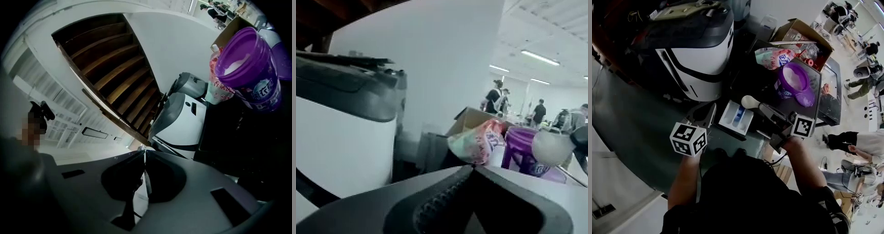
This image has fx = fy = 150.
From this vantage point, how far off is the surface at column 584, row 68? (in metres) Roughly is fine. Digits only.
3.1
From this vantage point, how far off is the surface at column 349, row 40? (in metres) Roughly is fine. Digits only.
1.4
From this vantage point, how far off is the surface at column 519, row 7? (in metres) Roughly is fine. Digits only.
1.9
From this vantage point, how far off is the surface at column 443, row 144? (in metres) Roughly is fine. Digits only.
0.7
